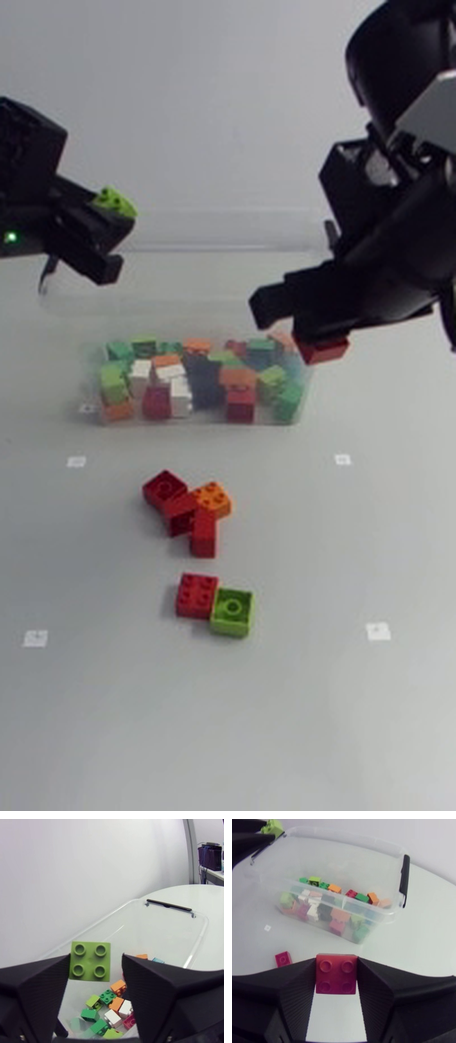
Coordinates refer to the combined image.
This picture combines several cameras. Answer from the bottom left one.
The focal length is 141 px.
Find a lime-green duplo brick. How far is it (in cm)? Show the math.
Pixel: (90, 961)
Edges: (89, 981), (90, 942)
Size in the image = sqrt((90 - 89)^2 + (981 - 942)^2) = 39 px
Physical size: about 2.8 cm
Depth = focal length * physical size / size in the image = 141 * 2.8 / 39 = 10.1 cm
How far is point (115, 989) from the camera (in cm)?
28.7
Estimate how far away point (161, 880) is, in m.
0.876
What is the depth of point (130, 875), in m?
0.676
